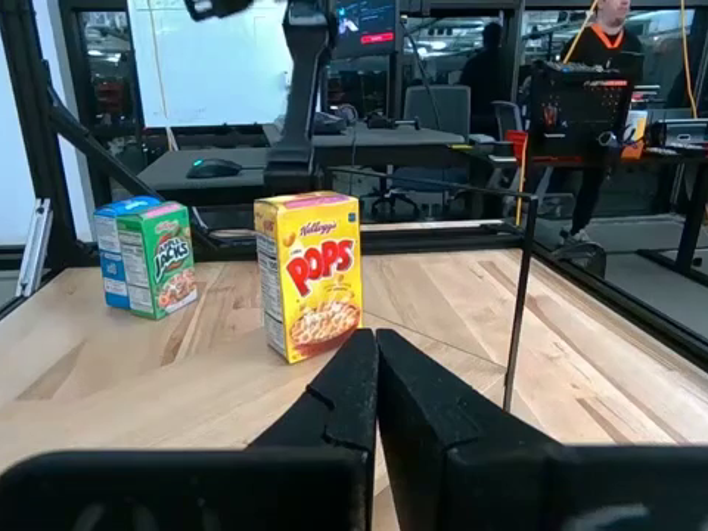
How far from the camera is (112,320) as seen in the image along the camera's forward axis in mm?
546

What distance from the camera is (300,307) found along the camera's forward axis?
1.216 feet

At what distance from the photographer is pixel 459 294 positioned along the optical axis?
24.69 inches

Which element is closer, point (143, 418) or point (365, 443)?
point (365, 443)

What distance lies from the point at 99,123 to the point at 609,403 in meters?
3.809

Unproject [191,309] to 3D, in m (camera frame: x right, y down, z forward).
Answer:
(-0.201, 0.053, 0.578)

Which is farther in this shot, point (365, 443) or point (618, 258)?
point (618, 258)

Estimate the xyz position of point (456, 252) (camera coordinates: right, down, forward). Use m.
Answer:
(0.166, -0.020, 0.786)

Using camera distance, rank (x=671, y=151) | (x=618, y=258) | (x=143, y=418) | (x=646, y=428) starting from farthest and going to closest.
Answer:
(x=618, y=258) > (x=671, y=151) > (x=646, y=428) > (x=143, y=418)

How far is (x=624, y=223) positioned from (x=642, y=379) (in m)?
4.434

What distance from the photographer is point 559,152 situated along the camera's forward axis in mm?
2455

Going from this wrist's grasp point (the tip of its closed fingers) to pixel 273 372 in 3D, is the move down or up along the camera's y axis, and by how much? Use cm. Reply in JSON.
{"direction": "down", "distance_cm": 6.8}

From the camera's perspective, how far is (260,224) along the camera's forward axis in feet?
1.185

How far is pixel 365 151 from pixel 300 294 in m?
0.817

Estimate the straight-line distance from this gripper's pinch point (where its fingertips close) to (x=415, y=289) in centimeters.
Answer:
53.9

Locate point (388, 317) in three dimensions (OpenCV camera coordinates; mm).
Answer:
(40, 61, 560)

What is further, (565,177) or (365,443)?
(565,177)

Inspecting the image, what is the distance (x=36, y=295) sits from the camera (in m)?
0.616

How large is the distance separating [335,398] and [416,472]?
1.6cm

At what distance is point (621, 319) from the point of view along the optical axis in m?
0.558

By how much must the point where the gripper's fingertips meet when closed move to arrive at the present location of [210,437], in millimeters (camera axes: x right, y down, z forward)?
(-101, 95, 200)

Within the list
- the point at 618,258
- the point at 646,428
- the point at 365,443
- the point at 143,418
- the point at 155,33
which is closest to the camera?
the point at 365,443

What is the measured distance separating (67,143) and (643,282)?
10.763 ft

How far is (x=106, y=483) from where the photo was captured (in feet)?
0.109

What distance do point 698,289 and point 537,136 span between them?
4.901 ft

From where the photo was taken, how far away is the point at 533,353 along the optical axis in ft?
1.589

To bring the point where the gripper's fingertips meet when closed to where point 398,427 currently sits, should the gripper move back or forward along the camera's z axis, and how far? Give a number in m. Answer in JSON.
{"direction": "back", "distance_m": 0.029}
